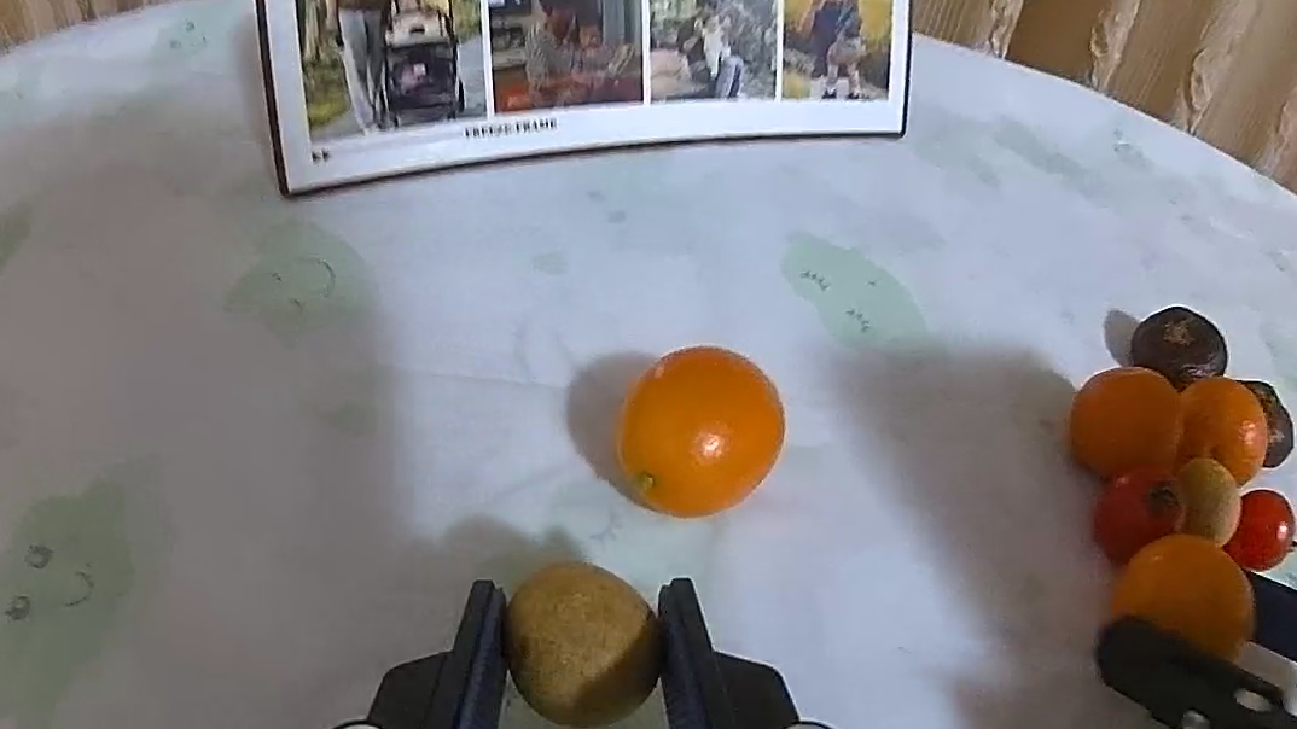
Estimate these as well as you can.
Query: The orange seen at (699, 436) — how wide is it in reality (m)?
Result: approximately 0.04 m
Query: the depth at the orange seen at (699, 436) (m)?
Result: approximately 0.15 m
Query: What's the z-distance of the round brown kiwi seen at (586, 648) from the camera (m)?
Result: approximately 0.11 m
